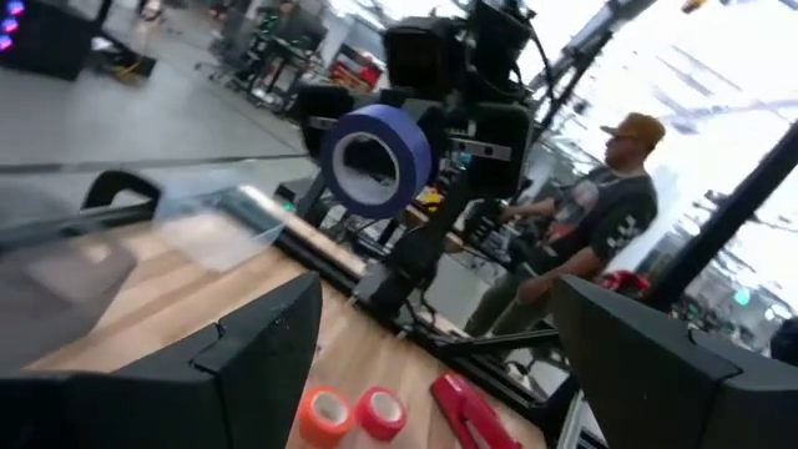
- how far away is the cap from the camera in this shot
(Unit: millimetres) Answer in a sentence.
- It's roughly 1887 millimeters from the lens.
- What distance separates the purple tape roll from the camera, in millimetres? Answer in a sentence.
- I'd estimate 214 millimeters.
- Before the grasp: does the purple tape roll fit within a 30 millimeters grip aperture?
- no
